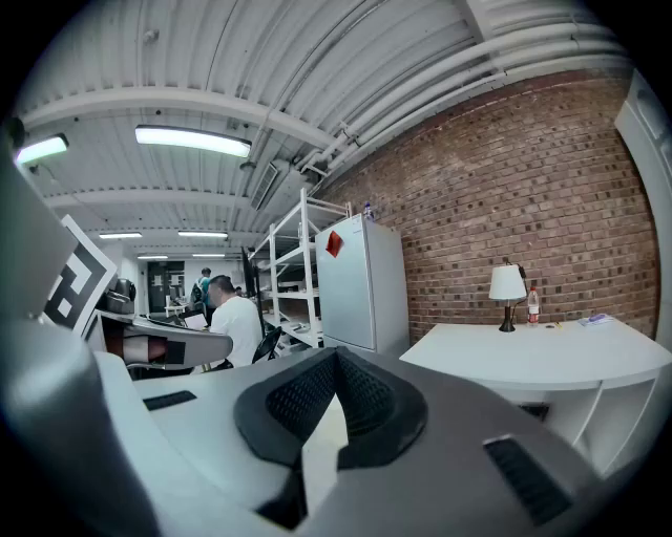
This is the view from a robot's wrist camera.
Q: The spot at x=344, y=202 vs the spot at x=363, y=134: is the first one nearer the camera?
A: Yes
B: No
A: B
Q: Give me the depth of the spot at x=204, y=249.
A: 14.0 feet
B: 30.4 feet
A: A
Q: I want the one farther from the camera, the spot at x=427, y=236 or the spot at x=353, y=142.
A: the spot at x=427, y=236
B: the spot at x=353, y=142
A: B
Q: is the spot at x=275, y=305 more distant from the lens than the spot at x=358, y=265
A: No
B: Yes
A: B
